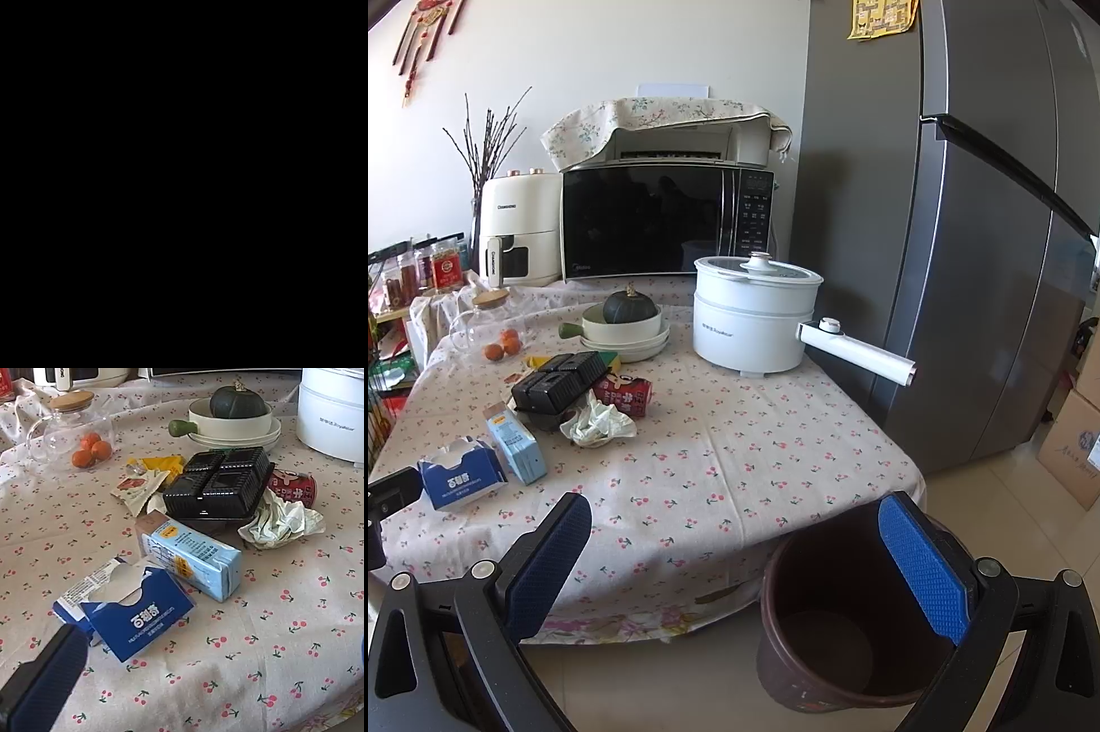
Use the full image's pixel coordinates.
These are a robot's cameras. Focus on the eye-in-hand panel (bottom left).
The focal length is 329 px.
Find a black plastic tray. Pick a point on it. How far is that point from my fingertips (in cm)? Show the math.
Where the fingertips would meet: at (223, 620), depth ~ 13.1 cm
Black plastic tray: at (218, 484), depth ~ 35.1 cm
Ahead = object depth - fingertip depth = 35.1 - 13.1 = 22.0 cm
Right of the fingertips ~ -0.5 cm
Down from the fingertips ~ -8.9 cm
Straight-line distance = sqrt(ahead**2 + right**2 + down**2) = sqrt(22.0**2 + (-0.5)**2 + (-8.9)**2) = 23.7 cm
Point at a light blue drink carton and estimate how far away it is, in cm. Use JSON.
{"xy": [190, 553], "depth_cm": 31.2}
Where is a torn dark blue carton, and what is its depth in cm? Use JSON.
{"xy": [130, 616], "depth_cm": 26.9}
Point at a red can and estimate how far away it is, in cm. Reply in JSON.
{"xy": [293, 484], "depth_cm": 40.5}
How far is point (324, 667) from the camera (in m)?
0.268
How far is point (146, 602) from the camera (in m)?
0.282
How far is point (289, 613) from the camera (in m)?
0.314
